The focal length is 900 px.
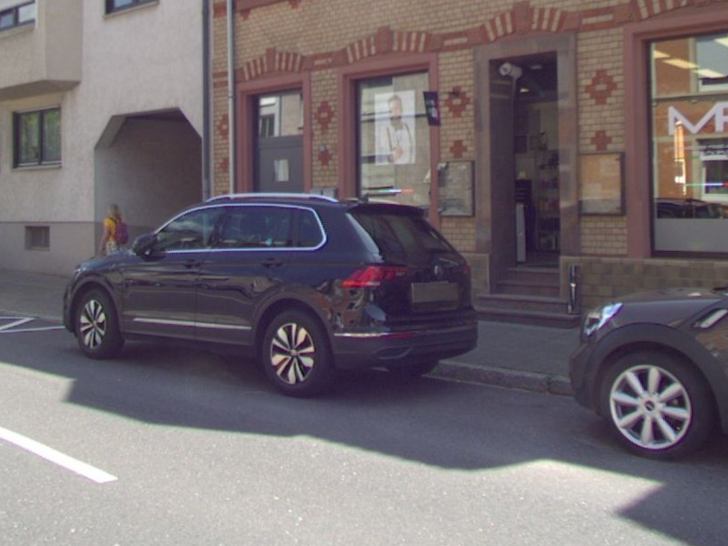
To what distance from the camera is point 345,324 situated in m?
7.07

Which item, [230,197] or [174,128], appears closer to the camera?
[230,197]

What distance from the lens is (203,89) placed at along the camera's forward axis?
1472 cm

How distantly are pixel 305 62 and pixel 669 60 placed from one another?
209 inches

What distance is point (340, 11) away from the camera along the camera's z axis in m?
12.8

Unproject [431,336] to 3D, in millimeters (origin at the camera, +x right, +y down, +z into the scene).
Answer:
(535, 487, 7441)

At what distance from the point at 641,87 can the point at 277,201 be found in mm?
5990

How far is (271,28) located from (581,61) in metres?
5.21

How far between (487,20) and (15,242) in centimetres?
1211

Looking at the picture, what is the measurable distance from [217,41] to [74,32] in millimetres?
4304

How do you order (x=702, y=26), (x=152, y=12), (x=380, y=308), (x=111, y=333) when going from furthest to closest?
(x=152, y=12)
(x=702, y=26)
(x=111, y=333)
(x=380, y=308)

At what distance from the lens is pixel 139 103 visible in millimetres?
16043

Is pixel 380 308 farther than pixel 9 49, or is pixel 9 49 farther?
pixel 9 49

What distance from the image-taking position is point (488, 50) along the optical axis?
1141cm

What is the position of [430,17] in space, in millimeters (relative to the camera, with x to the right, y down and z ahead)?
(894, -3322, 11892)

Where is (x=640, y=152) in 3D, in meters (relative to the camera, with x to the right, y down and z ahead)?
(3.10, -1.32, 10.32)

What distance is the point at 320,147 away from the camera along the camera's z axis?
13.3 metres

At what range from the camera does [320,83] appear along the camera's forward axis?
13189 millimetres

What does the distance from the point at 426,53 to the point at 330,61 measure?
1.74 m

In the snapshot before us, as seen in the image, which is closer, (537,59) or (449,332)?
(449,332)

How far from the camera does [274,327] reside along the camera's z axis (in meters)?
7.59

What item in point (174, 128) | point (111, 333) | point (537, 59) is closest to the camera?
point (111, 333)

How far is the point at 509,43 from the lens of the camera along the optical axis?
11231mm
